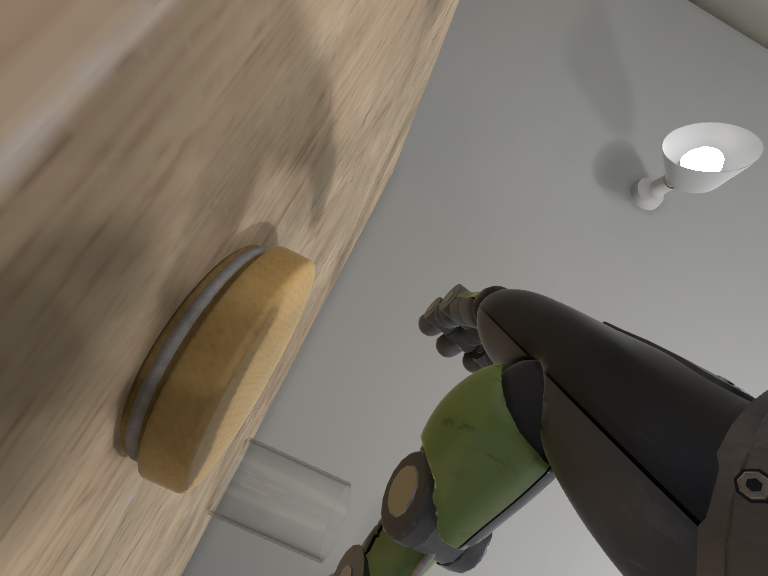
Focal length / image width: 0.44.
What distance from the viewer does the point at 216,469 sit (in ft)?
1.175

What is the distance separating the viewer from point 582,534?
69.1cm

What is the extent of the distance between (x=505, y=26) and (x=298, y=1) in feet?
3.834

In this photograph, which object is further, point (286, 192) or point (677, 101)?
point (677, 101)

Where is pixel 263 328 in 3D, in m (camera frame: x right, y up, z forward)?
(-0.038, -0.013, 0.110)

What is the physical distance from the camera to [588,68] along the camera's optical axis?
1.004 meters

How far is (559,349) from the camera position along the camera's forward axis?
3.17 inches

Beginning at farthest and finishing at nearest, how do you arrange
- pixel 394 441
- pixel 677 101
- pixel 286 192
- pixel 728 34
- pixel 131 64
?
pixel 728 34 → pixel 677 101 → pixel 394 441 → pixel 286 192 → pixel 131 64

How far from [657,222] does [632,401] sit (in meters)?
1.109

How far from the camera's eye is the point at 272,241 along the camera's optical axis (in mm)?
166

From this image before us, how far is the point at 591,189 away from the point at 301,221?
3.074 feet

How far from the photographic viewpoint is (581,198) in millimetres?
888

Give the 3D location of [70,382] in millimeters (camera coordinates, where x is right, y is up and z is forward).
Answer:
(-68, -20, 75)

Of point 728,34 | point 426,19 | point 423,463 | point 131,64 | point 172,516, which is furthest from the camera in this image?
point 728,34

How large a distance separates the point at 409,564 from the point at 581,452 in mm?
59

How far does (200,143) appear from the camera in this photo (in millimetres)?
79

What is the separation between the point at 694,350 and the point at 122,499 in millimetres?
1112

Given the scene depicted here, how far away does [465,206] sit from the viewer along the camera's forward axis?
817 millimetres

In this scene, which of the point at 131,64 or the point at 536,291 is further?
the point at 536,291

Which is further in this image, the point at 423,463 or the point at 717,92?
the point at 717,92

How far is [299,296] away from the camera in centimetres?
15.0

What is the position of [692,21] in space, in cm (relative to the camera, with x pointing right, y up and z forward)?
(101.7, 87.9, 115.0)
